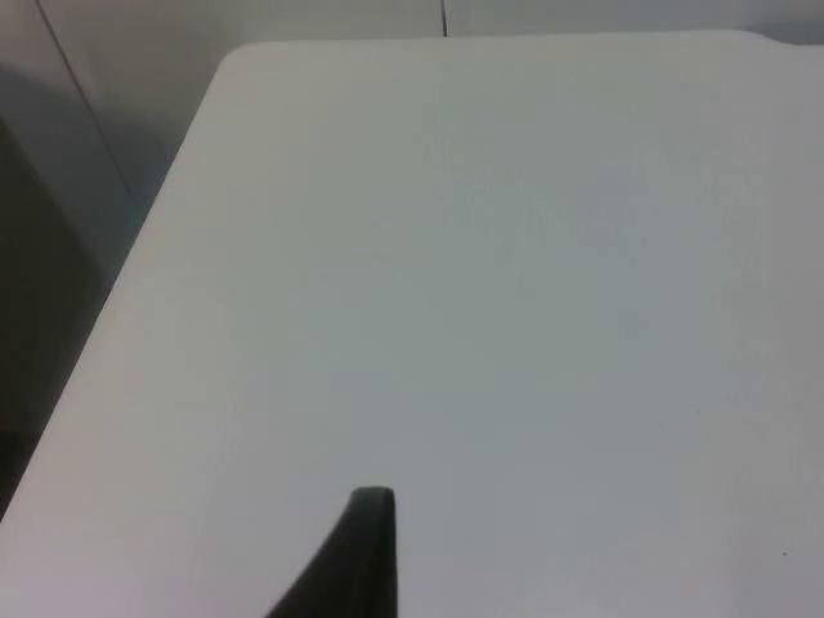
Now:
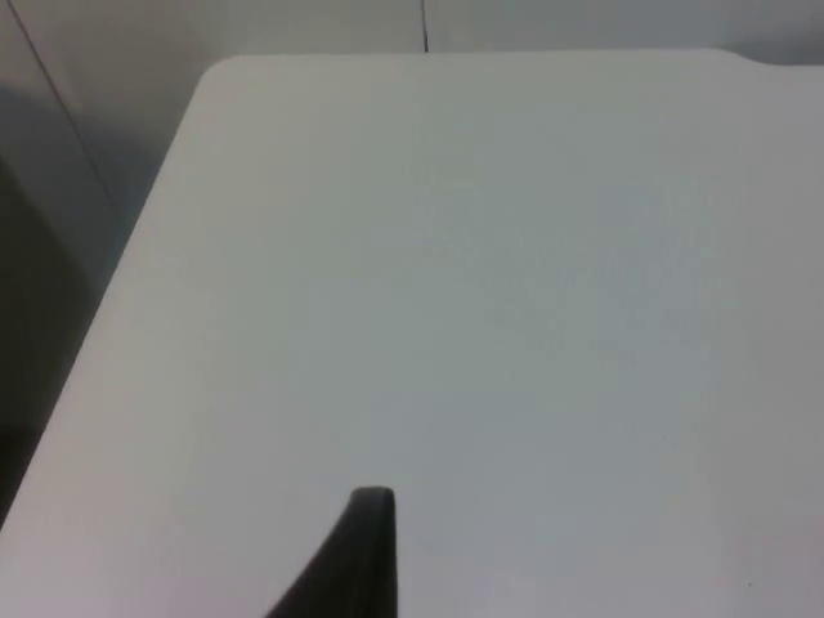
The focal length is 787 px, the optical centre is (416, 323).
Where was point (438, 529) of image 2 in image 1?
[457, 494]
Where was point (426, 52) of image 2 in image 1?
[444, 36]
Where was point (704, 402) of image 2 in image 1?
[732, 368]
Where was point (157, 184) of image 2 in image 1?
[175, 165]
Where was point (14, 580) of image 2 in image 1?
[25, 544]
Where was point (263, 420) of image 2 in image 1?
[278, 388]
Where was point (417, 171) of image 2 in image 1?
[435, 150]
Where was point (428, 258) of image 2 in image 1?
[446, 231]
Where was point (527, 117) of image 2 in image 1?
[546, 97]
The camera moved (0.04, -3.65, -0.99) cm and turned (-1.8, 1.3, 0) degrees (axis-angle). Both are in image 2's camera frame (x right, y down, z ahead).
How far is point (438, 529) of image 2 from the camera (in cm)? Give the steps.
Match in image 1: (457, 494)
Lens distortion: small
Without the rotation = (457, 494) rotated by (1.8, -1.3, 0) degrees = (439, 468)
Shift in y = 468 - 529 = -61 px
Pixels from centre = 468 - 323 = 145 px
Depth = (focal length × move down - pixels from centre × move ahead) / shift = (787 × (-3.65) - 145 × (-0.99)) / (-61) = (-2872.55 - (-143.55)) / (-61) = -2729 / (-61) = 44.7 cm
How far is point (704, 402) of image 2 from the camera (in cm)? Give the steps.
Match in image 1: (732, 368)
Lens distortion: small
Without the rotation = (732, 368) rotated by (1.8, -1.3, 0) degrees = (711, 343)
Shift in y = 343 - 402 = -59 px
Pixels from centre = 343 - 323 = 20 px
Depth = (focal length × move down - pixels from centre × move ahead) / shift = (787 × (-3.65) - 20 × (-0.99)) / (-59) = (-2872.55 - (-19.8)) / (-59) = -2852.75 / (-59) = 48.4 cm
